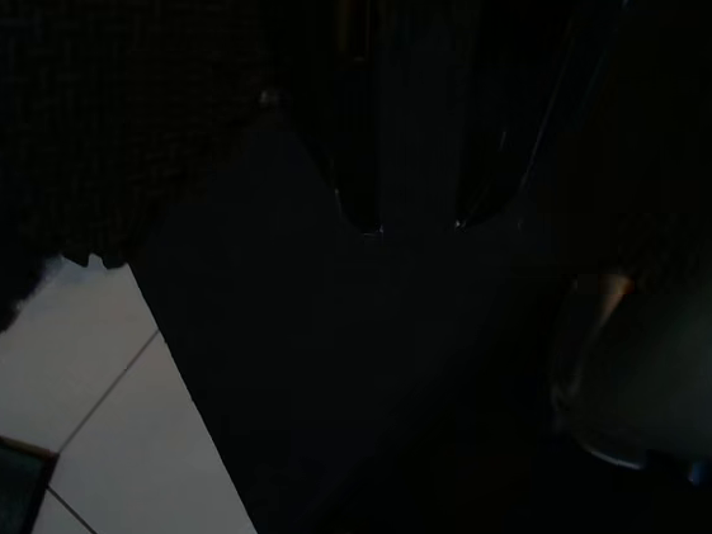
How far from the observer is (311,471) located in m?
0.561

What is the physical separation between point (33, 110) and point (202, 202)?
214 millimetres

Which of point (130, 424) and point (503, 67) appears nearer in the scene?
point (503, 67)

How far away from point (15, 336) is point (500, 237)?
63.0 cm

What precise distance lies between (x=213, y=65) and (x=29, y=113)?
0.200m

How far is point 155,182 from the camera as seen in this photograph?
2.099 ft

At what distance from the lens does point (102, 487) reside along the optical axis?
0.592 m

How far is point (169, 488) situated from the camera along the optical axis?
57.9 cm

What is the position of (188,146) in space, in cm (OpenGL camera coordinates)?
(-20.9, 15.1, -64.4)

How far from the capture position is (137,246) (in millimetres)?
668

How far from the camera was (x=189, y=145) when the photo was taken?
64.4 cm

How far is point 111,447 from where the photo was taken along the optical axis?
0.603 meters

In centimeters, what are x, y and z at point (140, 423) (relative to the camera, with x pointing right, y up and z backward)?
(-25.9, -18.9, -60.6)

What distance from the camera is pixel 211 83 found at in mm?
613

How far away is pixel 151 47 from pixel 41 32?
0.100m

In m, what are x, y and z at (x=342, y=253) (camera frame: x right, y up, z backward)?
(-0.016, 0.016, -0.629)

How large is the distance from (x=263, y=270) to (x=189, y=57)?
258 mm

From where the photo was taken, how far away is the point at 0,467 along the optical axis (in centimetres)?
60.0

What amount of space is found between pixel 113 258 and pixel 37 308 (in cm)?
12.7

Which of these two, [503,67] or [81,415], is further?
[81,415]

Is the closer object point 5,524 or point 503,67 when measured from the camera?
point 503,67
